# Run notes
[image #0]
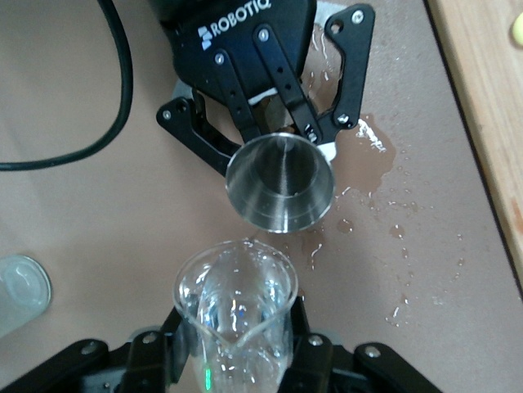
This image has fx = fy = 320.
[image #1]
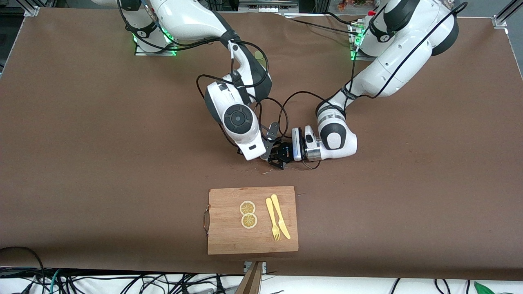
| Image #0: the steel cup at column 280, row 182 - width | 49 millimeters. |
